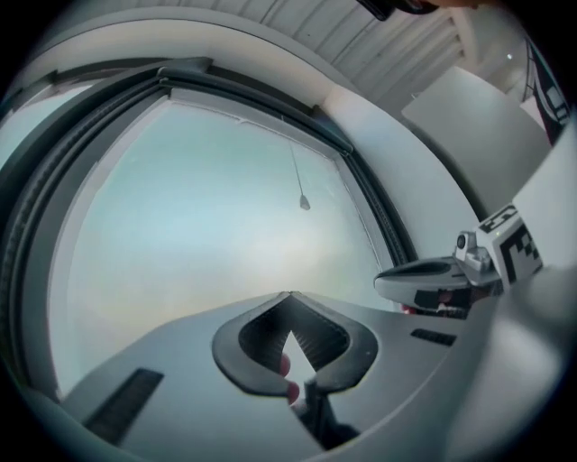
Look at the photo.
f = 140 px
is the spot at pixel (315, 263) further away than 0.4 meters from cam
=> No.
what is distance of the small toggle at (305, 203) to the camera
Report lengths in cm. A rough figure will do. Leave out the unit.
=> 35
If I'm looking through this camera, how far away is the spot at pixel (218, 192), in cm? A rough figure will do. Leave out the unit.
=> 23
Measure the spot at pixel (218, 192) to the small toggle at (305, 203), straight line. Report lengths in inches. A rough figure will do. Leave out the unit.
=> 8
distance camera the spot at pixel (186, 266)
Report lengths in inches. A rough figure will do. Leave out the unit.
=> 6
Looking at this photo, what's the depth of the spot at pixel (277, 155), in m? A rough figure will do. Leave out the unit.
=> 0.40
